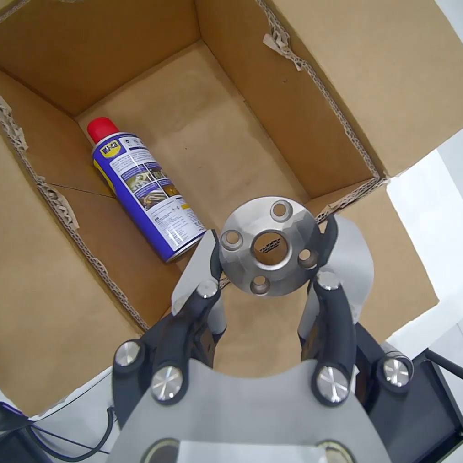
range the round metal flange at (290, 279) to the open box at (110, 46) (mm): 337
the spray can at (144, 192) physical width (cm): 6.2
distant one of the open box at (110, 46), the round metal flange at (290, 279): open box
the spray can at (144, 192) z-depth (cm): 24.6
